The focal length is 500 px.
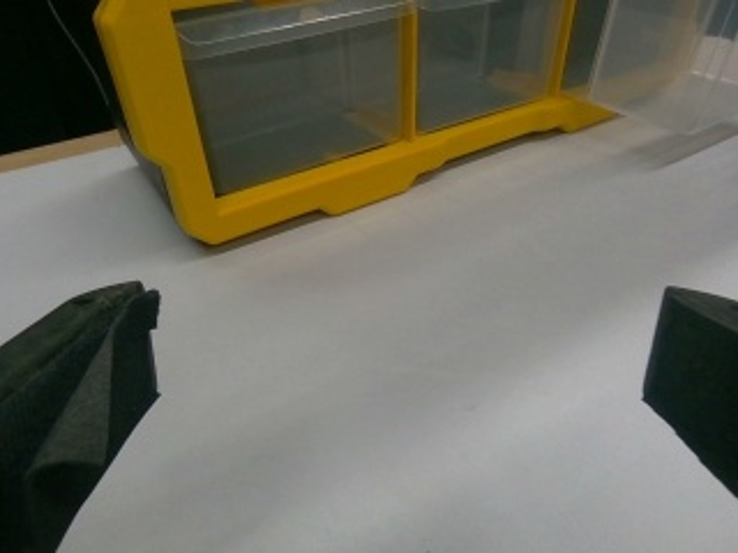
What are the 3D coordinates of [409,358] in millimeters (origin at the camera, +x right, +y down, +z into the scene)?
(15, 31, 190)

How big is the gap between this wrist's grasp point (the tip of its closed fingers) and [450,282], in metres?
0.119

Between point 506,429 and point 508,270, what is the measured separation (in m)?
0.090

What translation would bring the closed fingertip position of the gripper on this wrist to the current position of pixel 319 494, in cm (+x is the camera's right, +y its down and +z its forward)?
(-2.0, 5.6, 3.2)

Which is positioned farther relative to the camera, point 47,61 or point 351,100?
point 47,61

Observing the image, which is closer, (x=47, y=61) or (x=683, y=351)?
(x=683, y=351)

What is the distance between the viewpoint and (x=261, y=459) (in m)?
0.156

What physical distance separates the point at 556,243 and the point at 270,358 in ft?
0.498

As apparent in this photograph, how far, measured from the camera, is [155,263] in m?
0.246

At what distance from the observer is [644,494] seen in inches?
5.72

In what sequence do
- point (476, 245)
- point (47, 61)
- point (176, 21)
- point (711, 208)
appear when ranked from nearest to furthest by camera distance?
1. point (176, 21)
2. point (476, 245)
3. point (711, 208)
4. point (47, 61)

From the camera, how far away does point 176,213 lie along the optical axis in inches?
9.09

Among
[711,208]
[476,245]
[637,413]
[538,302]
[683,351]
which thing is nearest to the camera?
[683,351]

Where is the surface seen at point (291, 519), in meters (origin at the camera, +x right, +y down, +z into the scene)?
(-0.022, 0.069, 0.140)

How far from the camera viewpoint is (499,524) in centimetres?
13.9

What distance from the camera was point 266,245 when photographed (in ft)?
0.843

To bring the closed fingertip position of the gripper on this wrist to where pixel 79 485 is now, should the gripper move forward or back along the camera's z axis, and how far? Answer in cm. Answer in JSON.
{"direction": "back", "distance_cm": 4.6}

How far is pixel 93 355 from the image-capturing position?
72 millimetres

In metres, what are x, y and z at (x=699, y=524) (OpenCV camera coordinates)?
(0.089, 0.067, 0.138)

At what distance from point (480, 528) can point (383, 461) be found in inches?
1.31

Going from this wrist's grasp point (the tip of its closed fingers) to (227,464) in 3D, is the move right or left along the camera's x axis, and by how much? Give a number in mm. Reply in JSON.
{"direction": "left", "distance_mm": 49}

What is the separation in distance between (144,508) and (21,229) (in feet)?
0.695

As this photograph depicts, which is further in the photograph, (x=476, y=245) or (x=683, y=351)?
(x=476, y=245)

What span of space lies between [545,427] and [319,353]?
0.084m

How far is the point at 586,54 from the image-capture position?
0.339 meters

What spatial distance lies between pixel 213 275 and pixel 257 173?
5.5cm

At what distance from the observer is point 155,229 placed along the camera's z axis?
27.3 cm
